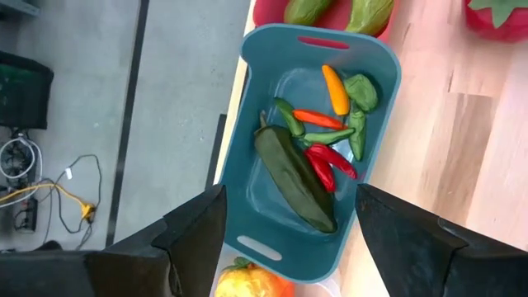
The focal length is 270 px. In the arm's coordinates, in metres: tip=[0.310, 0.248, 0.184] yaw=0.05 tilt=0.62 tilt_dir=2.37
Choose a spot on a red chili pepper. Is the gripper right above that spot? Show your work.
Red chili pepper: pixel (323, 152)
Where the gripper would land: (355, 185)
Error right in the image ≈ -0.027 m
Error up in the image ≈ 0.033 m
Image right, in the arm's axes = (cos(yaw), sin(yaw)) = (cos(0.05), sin(0.05)) = (0.999, 0.050)
Image up, in the arm's axes = (-sin(yaw), cos(yaw)) = (-0.050, 0.999)
Move = error right × image right + error up × image up = -0.027 × (0.999, 0.050) + 0.033 × (-0.050, 0.999) = (-0.029, 0.032) m
Target = tip + move = (0.310, 0.248) + (-0.029, 0.032) = (0.281, 0.280) m
Length of the move = √((-0.029)² + 0.032²) = 0.043 m
Lined up (within 0.02 m)? 0.043 ≥ 0.02, so no
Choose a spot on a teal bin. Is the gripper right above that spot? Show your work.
Teal bin: pixel (286, 49)
Where the gripper would land: (355, 185)
Error right in the image ≈ -0.053 m
Error up in the image ≈ 0.132 m
Image right, in the arm's axes = (cos(yaw), sin(yaw)) = (cos(0.05), sin(0.05)) = (0.999, 0.050)
Image up, in the arm's axes = (-sin(yaw), cos(yaw)) = (-0.050, 0.999)
Move = error right × image right + error up × image up = -0.053 × (0.999, 0.050) + 0.132 × (-0.050, 0.999) = (-0.060, 0.129) m
Target = tip + move = (0.310, 0.248) + (-0.060, 0.129) = (0.250, 0.377) m
Length of the move = √((-0.060)² + 0.129²) = 0.142 m
Lined up (within 0.02 m)? 0.142 ≥ 0.02, so no
